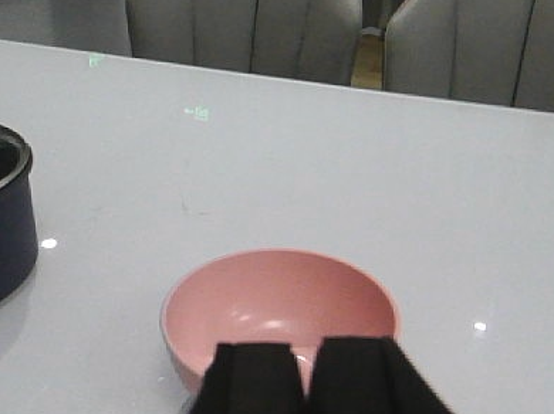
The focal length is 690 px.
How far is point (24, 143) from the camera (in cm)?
50.6
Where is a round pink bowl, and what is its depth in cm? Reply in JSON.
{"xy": [291, 297], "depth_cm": 45.4}
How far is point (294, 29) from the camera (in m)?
1.305
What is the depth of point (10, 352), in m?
0.443
